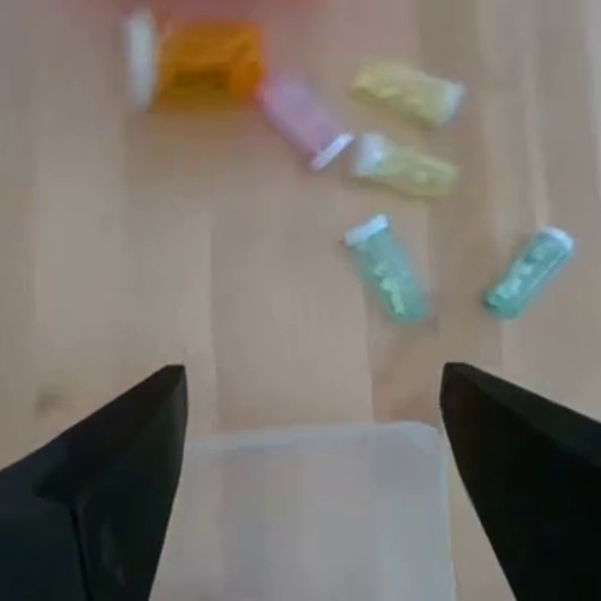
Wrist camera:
Input: real length of the pink vial?
Output: 0.060 meters.
